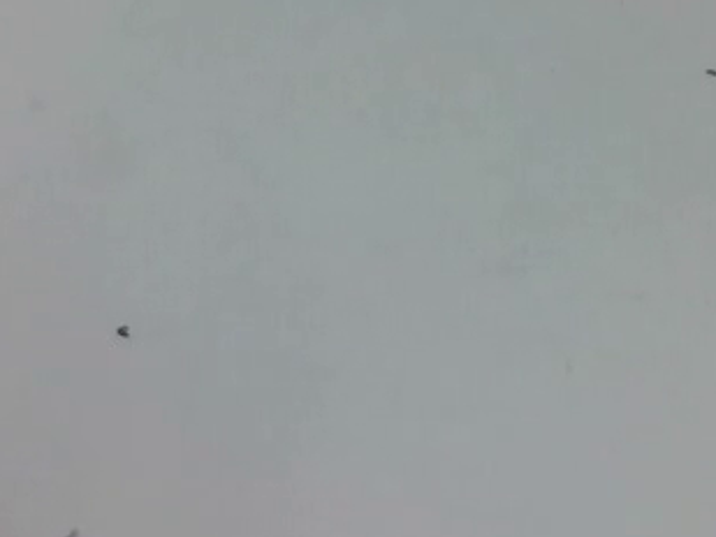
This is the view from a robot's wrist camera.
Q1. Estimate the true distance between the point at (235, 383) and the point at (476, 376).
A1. 5.2 centimeters

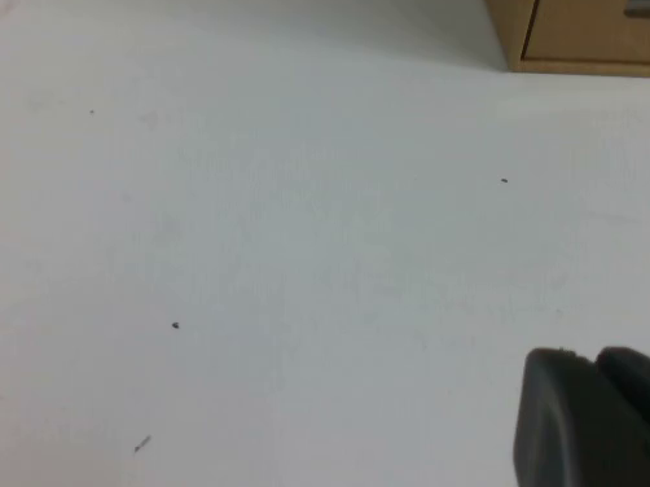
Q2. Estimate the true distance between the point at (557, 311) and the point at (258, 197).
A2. 14.4 centimeters

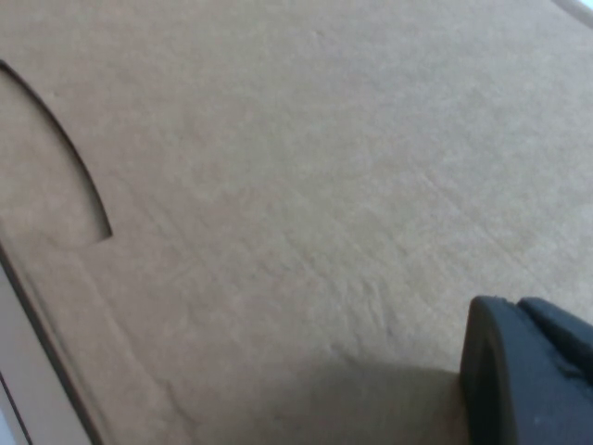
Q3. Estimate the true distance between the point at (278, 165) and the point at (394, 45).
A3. 7.7 centimeters

